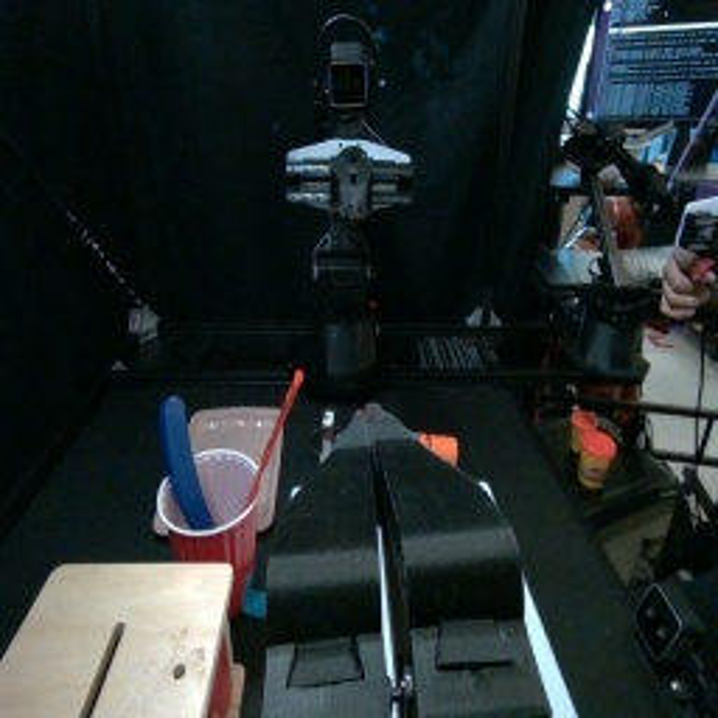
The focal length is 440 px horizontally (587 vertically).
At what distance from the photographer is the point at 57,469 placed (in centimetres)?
57.2

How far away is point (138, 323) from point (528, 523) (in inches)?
28.92

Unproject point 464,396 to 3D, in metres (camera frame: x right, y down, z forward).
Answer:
(0.164, 0.041, 0.699)

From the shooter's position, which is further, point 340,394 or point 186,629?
point 340,394

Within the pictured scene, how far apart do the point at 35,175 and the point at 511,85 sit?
0.738 meters

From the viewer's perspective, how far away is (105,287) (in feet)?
2.503

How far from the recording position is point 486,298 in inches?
33.88

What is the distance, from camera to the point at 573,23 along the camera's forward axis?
692 millimetres

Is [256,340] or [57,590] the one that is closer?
[57,590]

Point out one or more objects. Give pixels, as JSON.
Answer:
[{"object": "carrot", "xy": [444, 447]}]

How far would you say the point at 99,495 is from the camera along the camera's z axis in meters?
0.542

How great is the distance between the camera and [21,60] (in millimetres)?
585

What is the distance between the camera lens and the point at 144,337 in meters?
0.843

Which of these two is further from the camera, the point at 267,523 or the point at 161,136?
the point at 161,136

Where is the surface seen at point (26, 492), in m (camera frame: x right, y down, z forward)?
(-0.410, 0.120, 0.535)

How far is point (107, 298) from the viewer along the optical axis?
770mm

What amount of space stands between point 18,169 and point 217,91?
0.325m

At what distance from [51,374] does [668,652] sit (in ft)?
2.573
